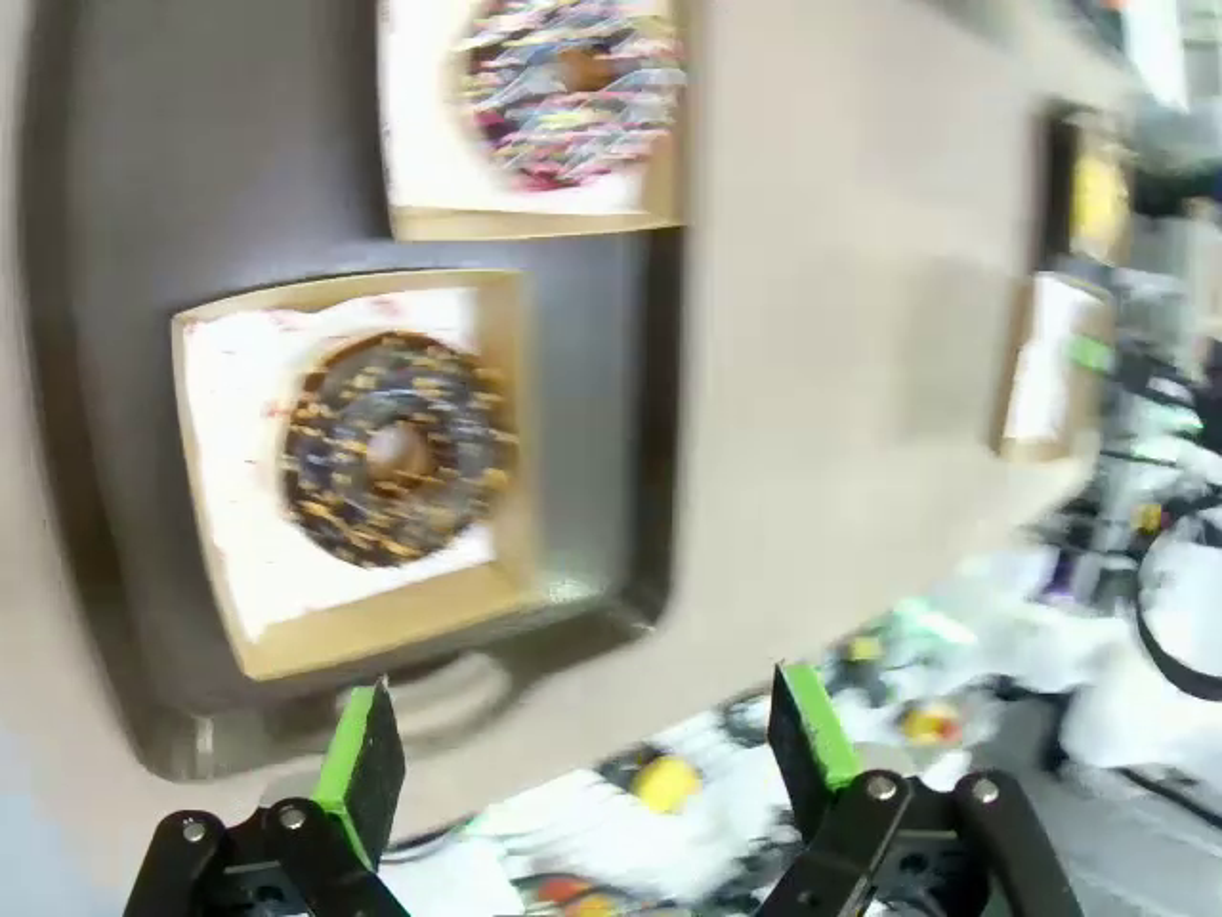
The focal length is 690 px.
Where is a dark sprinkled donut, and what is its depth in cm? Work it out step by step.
Position in the image: (392, 514)
Endpoints: (362, 341), (425, 554)
Size in the image = sqrt((425 - 362)^2 + (554 - 341)^2) = 222 px
True size ≈ 8.6 cm
Distance = focal length * true size / size in the image = 690 * 8.6 / 222 = 26.7 cm
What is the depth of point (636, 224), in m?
0.29
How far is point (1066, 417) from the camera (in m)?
0.51
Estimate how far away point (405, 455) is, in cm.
26.6
